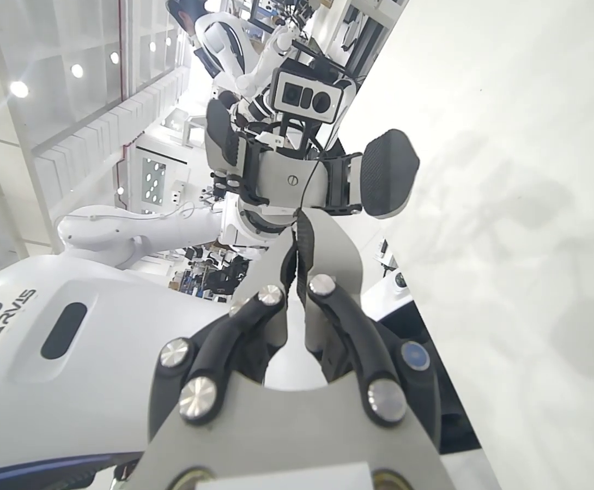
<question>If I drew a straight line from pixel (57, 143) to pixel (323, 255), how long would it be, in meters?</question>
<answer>5.056 m</answer>
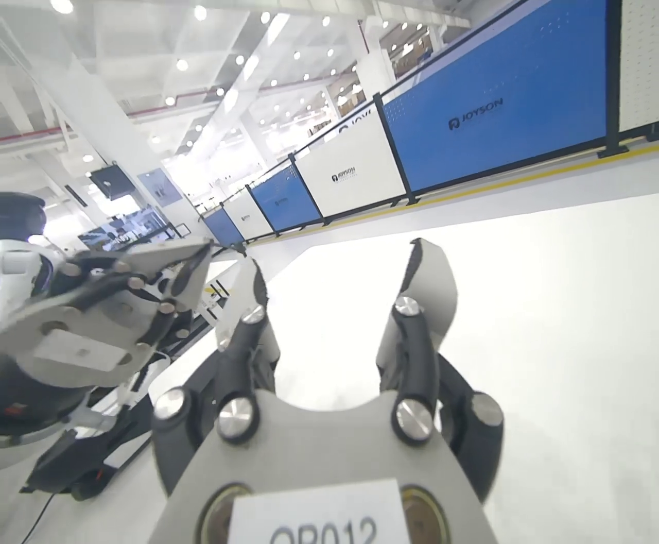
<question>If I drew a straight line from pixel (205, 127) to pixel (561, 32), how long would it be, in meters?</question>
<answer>6.370 m</answer>
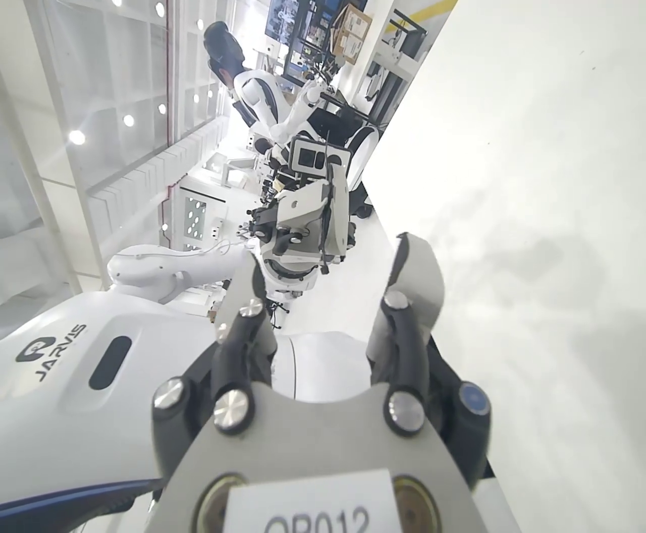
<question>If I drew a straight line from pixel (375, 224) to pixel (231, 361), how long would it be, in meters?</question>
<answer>2.036 m</answer>
